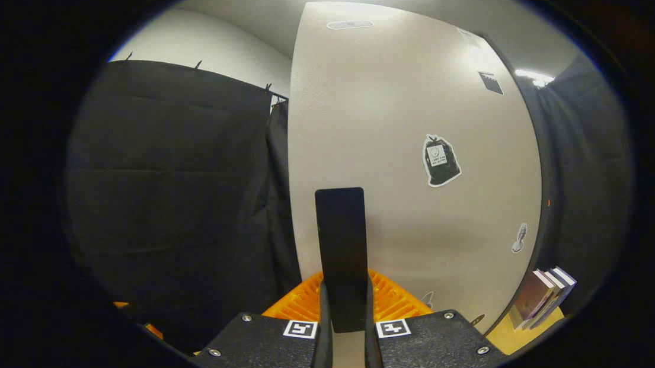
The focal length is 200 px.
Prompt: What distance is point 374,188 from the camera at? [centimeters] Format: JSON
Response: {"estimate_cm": 16.3}

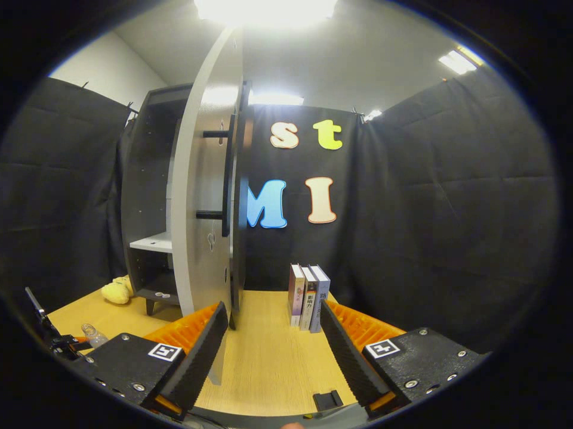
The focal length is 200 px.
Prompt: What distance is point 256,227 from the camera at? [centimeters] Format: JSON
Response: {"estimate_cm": 96.8}

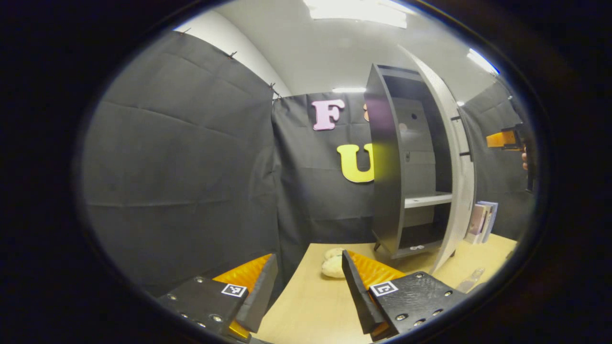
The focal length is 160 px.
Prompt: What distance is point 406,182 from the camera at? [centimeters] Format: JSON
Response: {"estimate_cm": 67.6}

